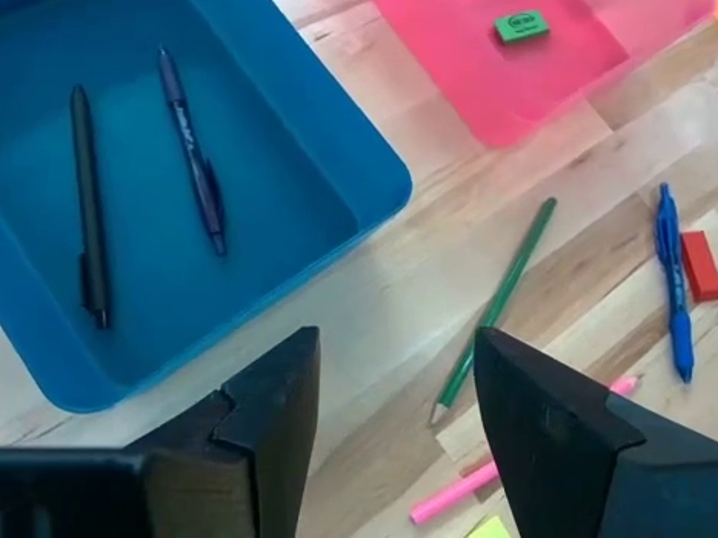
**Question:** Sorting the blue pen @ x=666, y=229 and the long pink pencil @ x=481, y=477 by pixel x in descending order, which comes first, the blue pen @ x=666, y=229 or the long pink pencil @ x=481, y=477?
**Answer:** The blue pen

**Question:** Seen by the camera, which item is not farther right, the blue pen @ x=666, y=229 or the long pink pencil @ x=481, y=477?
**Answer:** The long pink pencil

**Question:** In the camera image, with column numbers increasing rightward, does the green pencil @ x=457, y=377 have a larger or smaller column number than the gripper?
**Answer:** Larger

